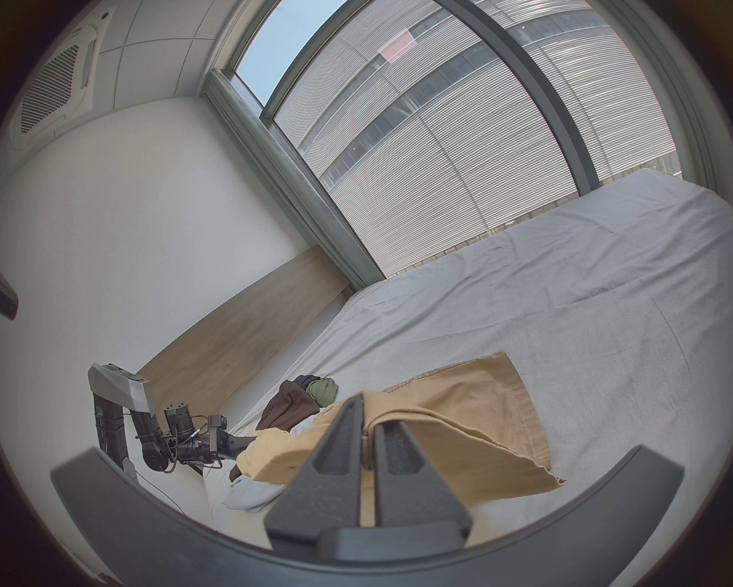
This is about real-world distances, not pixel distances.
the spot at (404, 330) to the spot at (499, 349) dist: 33.0 centimetres
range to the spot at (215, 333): 82.6 centimetres
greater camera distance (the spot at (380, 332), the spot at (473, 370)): the spot at (380, 332)
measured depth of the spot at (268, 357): 95.7 centimetres
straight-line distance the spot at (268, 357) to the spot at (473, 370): 96.6 centimetres
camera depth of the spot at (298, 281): 124.2 centimetres
